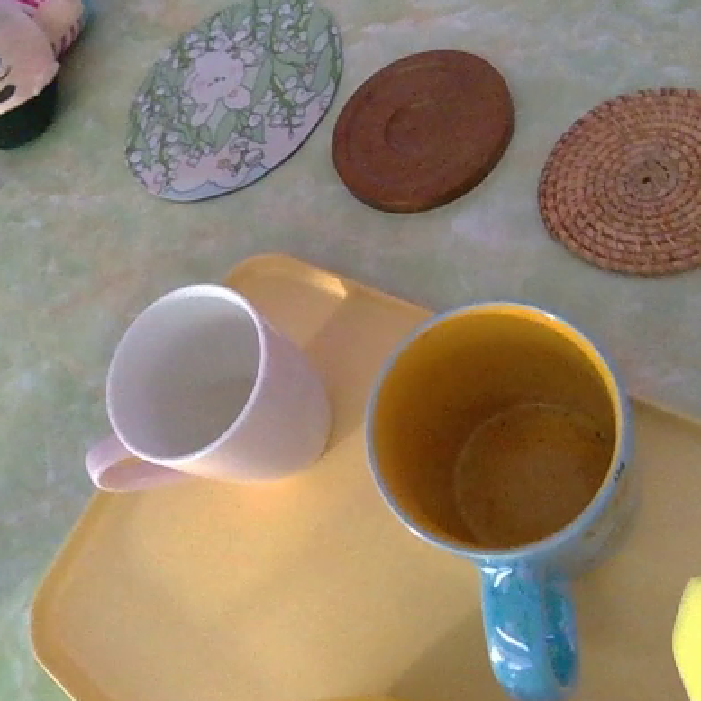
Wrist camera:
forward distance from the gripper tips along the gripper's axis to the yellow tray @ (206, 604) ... 8.2 in
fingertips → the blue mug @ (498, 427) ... 9.9 in
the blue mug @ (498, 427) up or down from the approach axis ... down
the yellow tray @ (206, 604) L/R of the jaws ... left
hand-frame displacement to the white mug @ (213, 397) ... 2.1 in to the left / 4.2 in down / 10.0 in forward
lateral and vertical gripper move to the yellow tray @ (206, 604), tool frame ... 2.3 in to the left / 8.2 in down
